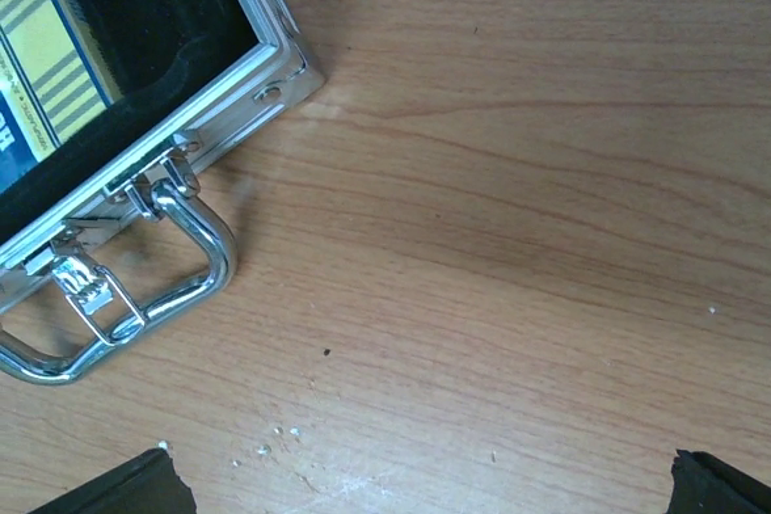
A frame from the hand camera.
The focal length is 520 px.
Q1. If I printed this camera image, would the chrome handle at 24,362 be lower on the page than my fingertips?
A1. No.

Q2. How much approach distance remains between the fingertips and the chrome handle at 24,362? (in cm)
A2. Close to 8.1 cm.

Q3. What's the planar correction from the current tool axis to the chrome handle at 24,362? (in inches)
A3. It's 5.7 in to the left and 1.2 in down in the gripper's frame.

